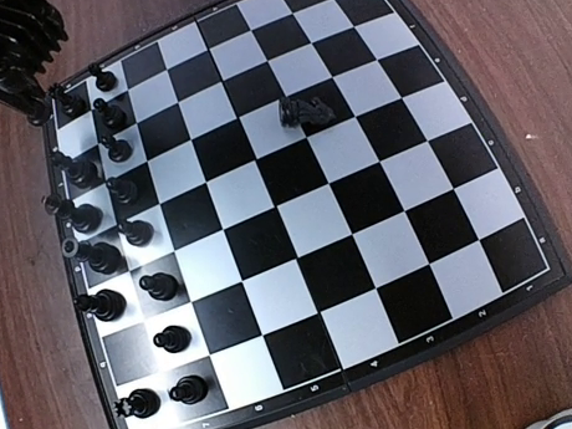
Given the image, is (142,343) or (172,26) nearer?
(142,343)

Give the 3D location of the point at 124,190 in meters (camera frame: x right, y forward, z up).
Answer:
(-0.098, 0.244, 0.015)

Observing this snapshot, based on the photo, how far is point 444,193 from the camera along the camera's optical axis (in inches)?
8.77

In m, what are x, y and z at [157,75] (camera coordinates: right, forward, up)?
(-0.089, 0.275, 0.098)

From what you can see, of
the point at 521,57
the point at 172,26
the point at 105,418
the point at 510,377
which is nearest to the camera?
the point at 510,377

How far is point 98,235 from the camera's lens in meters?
0.248

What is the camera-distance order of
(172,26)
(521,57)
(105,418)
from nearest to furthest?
(105,418), (521,57), (172,26)

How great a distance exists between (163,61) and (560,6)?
0.313 meters

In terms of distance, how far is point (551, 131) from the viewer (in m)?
0.239

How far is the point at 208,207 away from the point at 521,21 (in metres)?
0.266

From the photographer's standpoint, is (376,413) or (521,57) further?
(521,57)

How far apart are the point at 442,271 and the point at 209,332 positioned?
0.129 m

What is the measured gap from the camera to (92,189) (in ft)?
0.849

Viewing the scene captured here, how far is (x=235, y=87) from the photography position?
0.261m

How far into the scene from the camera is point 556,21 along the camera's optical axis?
26.0 cm

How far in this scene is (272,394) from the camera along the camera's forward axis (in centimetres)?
20.8

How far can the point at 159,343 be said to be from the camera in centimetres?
20.5

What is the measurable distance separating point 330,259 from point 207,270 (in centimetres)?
6.8

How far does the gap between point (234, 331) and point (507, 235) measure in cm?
15.9

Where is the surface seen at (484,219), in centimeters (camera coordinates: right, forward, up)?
(10.9, 21.6, -0.2)

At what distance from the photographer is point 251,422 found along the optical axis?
206 mm

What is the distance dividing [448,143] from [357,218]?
7.0 cm

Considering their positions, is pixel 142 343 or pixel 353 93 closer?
pixel 142 343
